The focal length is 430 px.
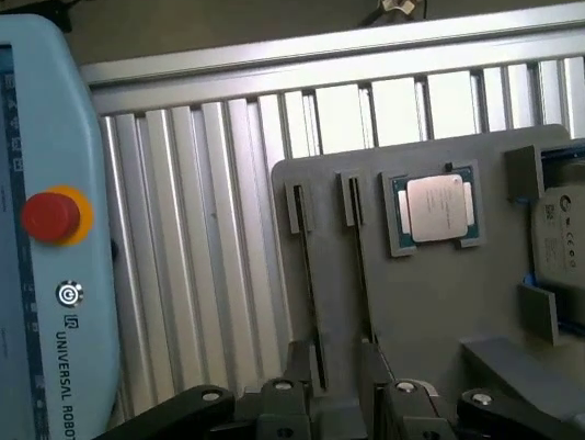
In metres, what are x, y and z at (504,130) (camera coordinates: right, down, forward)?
(0.148, -0.063, 0.301)

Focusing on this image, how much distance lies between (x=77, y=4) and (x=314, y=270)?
46.75 inches

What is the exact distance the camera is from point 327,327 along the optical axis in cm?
30.3

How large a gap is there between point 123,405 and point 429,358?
0.747ft

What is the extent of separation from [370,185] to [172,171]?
0.142 meters

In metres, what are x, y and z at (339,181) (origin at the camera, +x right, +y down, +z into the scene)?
(0.032, -0.027, 0.302)

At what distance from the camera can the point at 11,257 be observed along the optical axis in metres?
0.275

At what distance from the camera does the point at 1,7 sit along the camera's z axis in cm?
114.9

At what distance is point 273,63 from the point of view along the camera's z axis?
1.024ft

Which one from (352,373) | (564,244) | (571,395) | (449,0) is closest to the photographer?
(571,395)

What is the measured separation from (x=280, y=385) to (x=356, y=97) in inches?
9.55

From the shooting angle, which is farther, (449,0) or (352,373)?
(449,0)

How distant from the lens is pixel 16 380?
0.279 m

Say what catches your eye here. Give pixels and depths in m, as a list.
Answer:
- ram (308, 294): 0.307 m
- red stop button (56, 217): 0.251 m

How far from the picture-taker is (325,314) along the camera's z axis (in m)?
0.303

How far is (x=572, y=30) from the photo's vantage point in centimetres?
30.8

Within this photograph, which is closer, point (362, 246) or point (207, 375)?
point (362, 246)

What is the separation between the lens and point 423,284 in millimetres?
302
